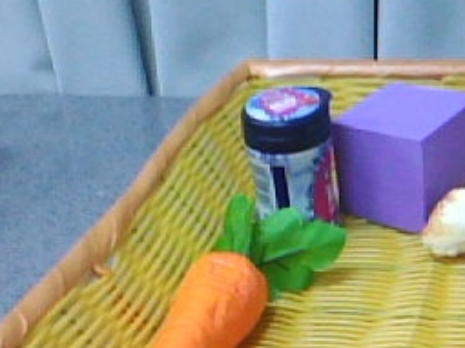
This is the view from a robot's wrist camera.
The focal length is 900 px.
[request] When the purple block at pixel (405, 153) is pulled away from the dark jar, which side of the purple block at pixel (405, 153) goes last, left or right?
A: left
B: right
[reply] A
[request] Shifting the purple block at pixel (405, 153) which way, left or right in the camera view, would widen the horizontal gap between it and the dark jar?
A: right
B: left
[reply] A
